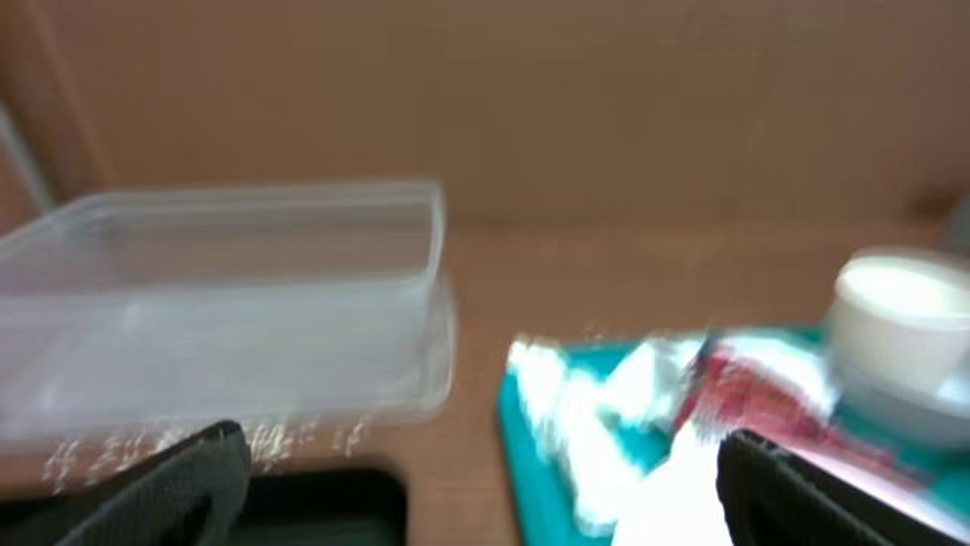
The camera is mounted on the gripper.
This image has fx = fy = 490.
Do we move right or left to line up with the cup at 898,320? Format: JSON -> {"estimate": "right"}
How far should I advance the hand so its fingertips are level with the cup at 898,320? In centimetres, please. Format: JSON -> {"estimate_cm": 17.1}
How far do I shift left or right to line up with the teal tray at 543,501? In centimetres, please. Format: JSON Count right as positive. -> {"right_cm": 3.3}
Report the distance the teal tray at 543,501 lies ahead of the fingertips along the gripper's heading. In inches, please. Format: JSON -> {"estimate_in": 4.8}
